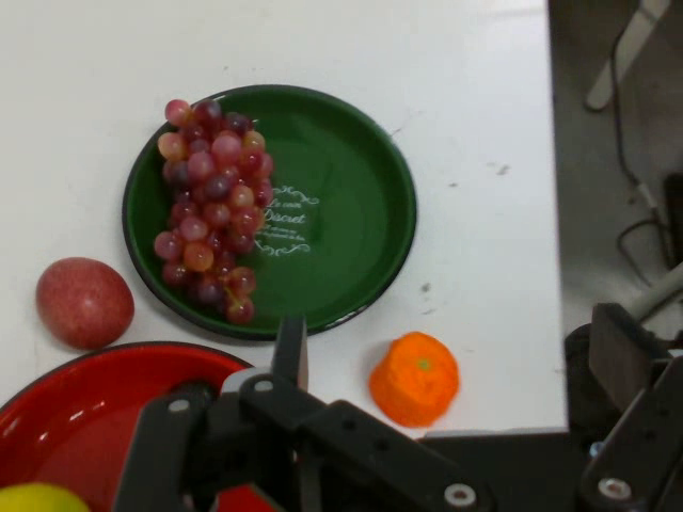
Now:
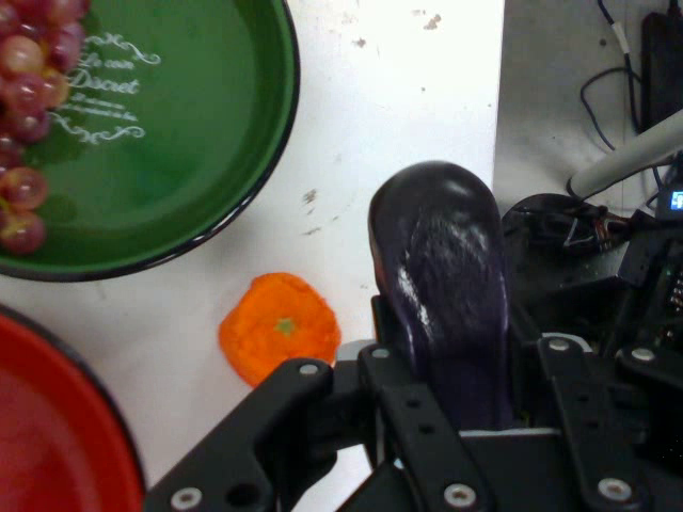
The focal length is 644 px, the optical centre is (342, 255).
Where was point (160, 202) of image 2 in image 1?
[323, 292]
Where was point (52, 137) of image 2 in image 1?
[251, 252]
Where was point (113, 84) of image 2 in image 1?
[288, 218]
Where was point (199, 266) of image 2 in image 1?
[350, 337]
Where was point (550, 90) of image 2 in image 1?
[589, 241]
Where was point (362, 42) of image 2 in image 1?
[454, 184]
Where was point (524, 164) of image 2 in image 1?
[575, 304]
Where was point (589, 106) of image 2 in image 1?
[626, 252]
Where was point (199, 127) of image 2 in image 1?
[346, 243]
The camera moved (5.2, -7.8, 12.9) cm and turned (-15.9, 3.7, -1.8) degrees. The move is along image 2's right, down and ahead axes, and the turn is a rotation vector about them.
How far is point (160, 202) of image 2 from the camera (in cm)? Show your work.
Match in image 1: (323, 292)
Lens distortion: small
Without the rotation = (323, 292) rotated by (15.9, -3.7, 1.8) degrees = (282, 109)
Disparity in x = 282 - 160 = 122 px
Pixels from centre = 282 - 342 = -60 px
Depth = (focal length * move right - pixels from centre * move ahead) / disparity = (644 * 5.2 - (-60) * 12.9) / 122 = (3348.8 - (-774)) / 122 = 4122.8 / 122 = 33.8 cm
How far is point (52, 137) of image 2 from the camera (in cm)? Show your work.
Match in image 1: (251, 252)
Lens distortion: small
Without the rotation = (251, 252) rotated by (15.9, -3.7, 1.8) degrees = (206, 63)
Disparity in x = 206 - 52 = 154 px
Pixels from centre = 206 - 342 = -136 px
Depth = (focal length * move right - pixels from centre * move ahead) / disparity = (644 * 5.2 - (-136) * 12.9) / 154 = (3348.8 - (-1754.4)) / 154 = 5103.2 / 154 = 33.1 cm
